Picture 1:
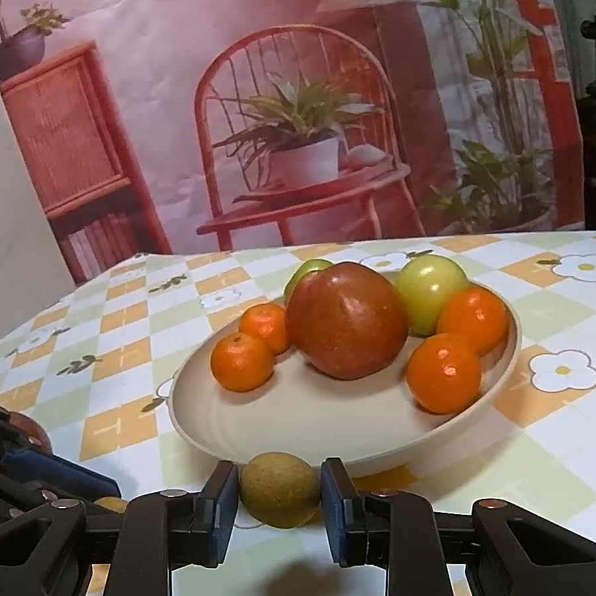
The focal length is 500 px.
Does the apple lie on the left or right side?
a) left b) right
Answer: b)
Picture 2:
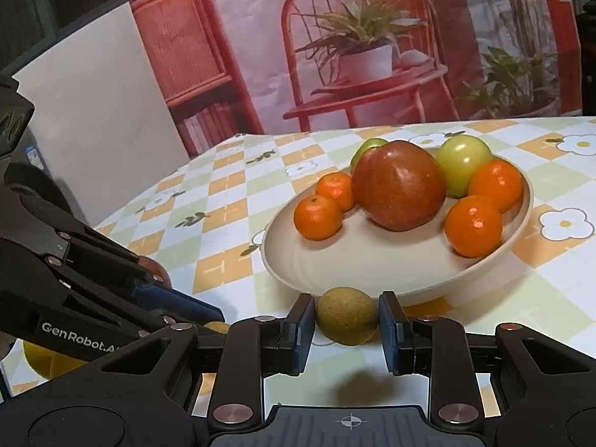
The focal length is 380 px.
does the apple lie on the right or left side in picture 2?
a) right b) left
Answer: a)
